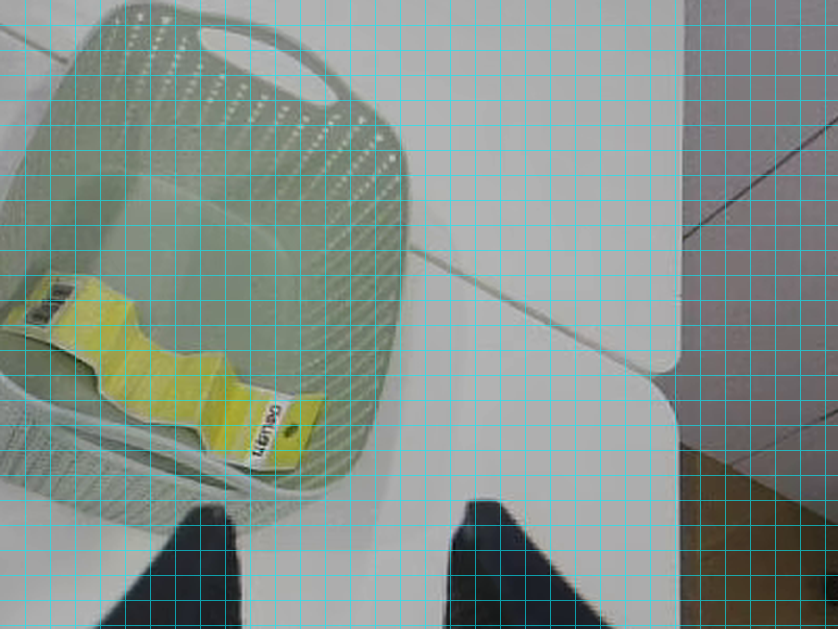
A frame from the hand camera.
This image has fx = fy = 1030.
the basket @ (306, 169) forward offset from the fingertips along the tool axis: 38 cm
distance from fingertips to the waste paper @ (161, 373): 34 cm
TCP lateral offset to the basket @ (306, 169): Left 1 cm
